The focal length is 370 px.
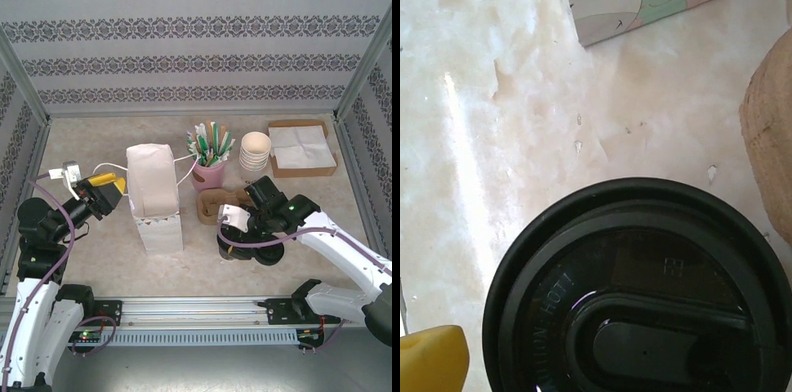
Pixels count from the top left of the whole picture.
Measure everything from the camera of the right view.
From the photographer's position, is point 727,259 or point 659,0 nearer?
point 727,259

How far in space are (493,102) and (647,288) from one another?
171mm

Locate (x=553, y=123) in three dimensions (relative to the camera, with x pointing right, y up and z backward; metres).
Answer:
(-0.025, 0.043, -0.222)

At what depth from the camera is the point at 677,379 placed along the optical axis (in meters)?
0.09

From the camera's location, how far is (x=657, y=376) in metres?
0.09

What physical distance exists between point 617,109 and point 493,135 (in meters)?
0.07

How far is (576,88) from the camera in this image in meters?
0.22

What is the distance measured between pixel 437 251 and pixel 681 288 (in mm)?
171

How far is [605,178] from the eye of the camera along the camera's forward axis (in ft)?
0.71

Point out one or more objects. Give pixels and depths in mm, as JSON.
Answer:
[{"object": "takeout coffee", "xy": [547, 286], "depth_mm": 96}, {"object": "table", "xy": [473, 117], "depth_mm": 224}]

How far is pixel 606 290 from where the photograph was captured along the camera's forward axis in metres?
0.09

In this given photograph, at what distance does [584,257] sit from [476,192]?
0.468 ft

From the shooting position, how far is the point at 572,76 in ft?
0.73

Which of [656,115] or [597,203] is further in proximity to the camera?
[656,115]

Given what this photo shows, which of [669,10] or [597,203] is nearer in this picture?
[597,203]

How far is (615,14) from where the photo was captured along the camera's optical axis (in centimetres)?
20.0

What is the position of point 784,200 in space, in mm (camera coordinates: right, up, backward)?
(75, -2, -140)

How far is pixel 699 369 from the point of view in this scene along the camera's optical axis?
0.293ft
